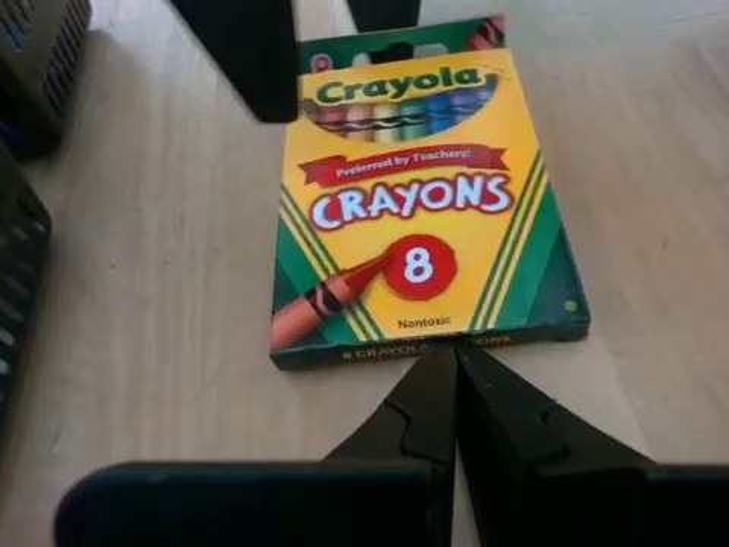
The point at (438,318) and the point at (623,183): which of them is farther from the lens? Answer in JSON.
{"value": "point at (623,183)"}
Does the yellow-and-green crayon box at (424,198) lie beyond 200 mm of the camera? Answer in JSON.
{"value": false}
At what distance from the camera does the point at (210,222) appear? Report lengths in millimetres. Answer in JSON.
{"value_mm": 150}
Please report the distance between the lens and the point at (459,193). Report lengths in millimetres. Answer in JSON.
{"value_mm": 128}
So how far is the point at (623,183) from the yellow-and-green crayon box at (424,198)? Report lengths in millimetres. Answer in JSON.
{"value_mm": 57}
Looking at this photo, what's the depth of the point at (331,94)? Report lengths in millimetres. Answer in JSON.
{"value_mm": 155}
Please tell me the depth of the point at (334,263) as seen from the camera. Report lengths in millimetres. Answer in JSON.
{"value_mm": 125}
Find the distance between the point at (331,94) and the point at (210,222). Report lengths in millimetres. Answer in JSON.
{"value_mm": 54}
